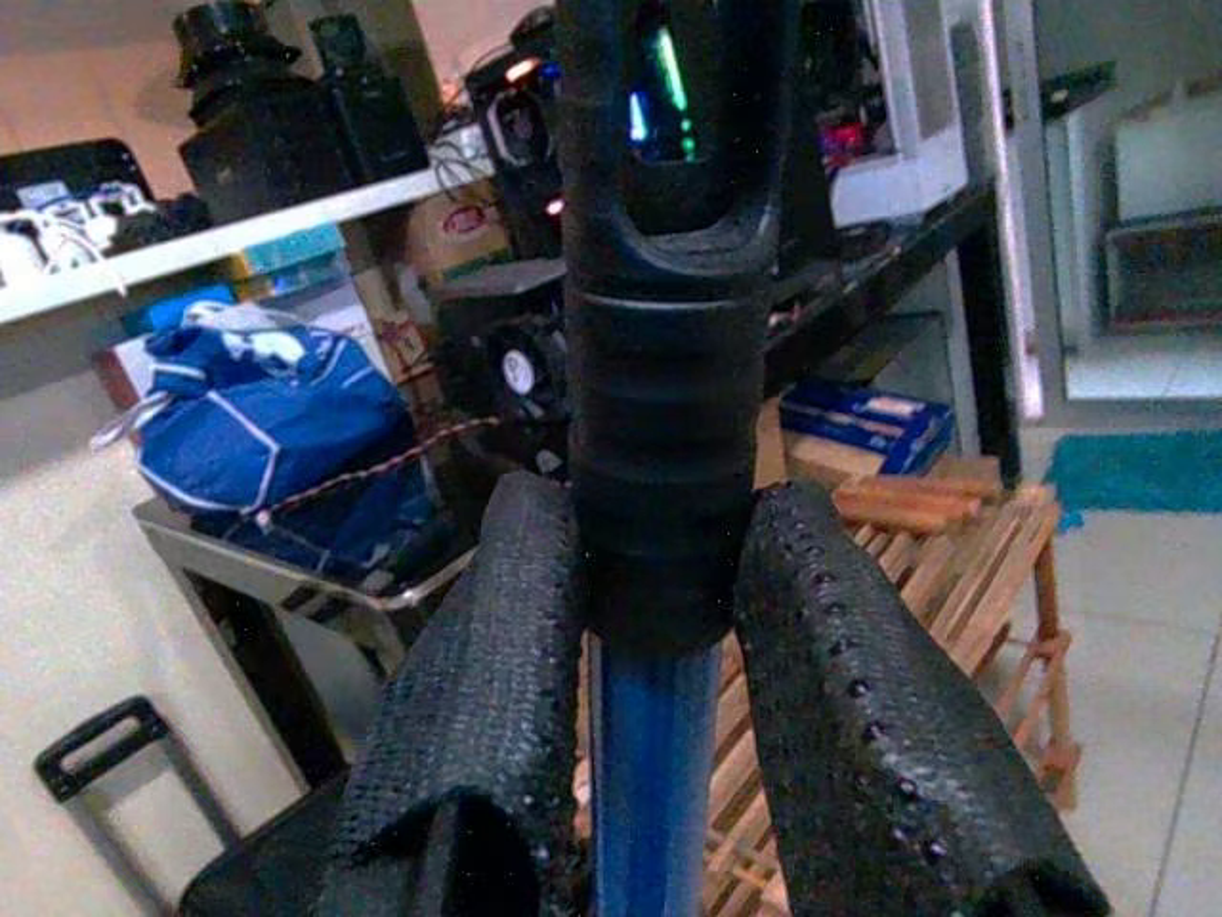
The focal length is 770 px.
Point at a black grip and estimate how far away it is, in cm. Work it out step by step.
Position in the image: (65, 782)
Edge pixels: (84, 721), (114, 767)
Apparent size = √((114 − 84)² + (767 − 721)²) = 55 px
Real size ≈ 7.7 cm
Depth = focal length × real size / apparent size = 770 × 7.7 / 55 = 107.8 cm
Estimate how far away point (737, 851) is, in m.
0.554
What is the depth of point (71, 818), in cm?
105.3
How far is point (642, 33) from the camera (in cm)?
8.0
